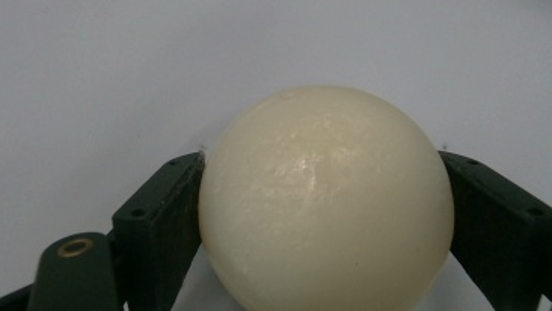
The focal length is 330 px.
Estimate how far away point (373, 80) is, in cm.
13.4
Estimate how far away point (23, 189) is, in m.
0.115
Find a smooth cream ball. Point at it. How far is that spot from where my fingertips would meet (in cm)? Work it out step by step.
Where the fingertips would meet: pixel (313, 175), depth ≈ 11.4 cm
Smooth cream ball: pixel (326, 206), depth ≈ 7.0 cm
Forward = object depth − fingertip depth = 7.0 − 11.4 = -4.4 cm
Right of the fingertips ≈ -0.1 cm
Down from the fingertips ≈ 0.4 cm
Total distance = √(forward² + right² + down²) = √((-4.4)² + (-0.1)² + 0.4²) = 4.4 cm
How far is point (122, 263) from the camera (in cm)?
6.6
